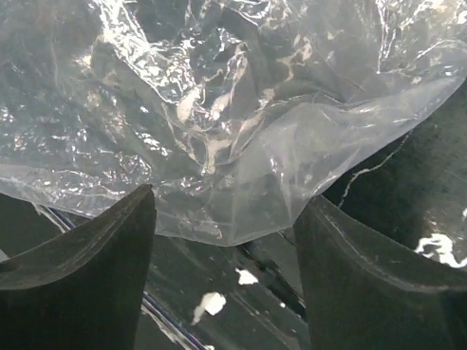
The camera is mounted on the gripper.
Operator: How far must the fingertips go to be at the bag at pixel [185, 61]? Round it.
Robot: Something like 9 cm.
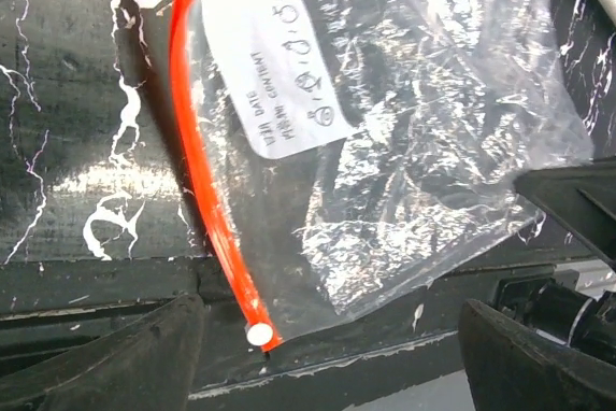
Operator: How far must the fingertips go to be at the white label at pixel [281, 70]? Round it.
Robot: Something like 14 cm.
